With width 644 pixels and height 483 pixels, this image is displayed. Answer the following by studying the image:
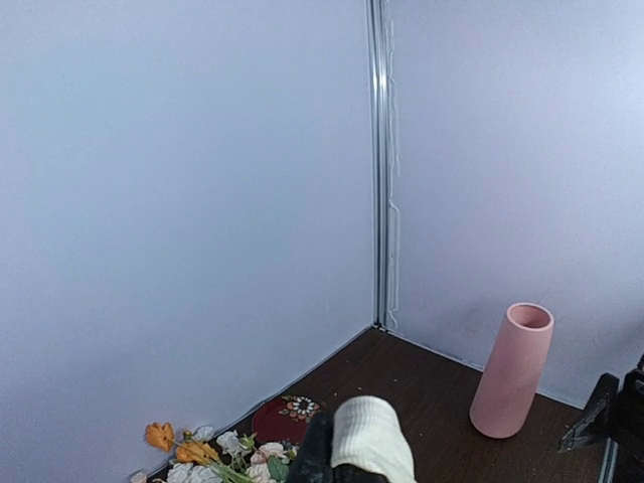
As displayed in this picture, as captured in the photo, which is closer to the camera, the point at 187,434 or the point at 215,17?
the point at 215,17

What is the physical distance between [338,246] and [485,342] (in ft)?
1.483

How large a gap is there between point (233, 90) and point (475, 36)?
50.2 cm

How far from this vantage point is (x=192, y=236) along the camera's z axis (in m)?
0.526

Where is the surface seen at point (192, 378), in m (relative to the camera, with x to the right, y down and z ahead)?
(-0.260, 0.240, 0.572)

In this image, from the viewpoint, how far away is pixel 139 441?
1.632 feet

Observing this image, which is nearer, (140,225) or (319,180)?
(140,225)

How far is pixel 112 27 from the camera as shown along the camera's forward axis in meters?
0.337

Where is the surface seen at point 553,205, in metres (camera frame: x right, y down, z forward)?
(0.451, -0.092, 0.581)

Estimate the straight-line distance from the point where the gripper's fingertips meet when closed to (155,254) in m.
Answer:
0.480

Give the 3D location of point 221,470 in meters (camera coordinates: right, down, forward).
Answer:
(-0.186, 0.373, 0.476)

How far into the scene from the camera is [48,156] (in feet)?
1.083

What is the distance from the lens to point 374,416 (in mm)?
85

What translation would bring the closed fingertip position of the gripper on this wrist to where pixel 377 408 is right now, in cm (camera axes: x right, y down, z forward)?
(1.2, -0.9, -0.5)

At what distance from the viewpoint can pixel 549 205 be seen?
0.588 meters

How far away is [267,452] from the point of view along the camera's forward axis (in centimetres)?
52.2

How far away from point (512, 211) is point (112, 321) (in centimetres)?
77.9

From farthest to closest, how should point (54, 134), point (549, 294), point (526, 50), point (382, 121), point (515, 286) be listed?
point (382, 121) > point (515, 286) > point (549, 294) > point (526, 50) > point (54, 134)

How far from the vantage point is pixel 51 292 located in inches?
14.40

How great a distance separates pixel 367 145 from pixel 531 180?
1.301 ft

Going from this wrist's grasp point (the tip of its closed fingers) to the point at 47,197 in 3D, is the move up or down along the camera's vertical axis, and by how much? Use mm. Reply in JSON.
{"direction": "up", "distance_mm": 125}

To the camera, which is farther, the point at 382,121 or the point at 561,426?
the point at 382,121

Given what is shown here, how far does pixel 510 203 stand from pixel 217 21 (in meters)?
0.664

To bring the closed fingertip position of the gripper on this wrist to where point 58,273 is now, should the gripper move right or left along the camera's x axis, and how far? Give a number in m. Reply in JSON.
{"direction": "left", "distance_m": 0.383}

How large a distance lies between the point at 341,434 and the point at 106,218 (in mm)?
476

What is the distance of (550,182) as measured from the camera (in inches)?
22.52

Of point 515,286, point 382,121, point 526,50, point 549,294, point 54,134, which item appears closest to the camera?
point 54,134
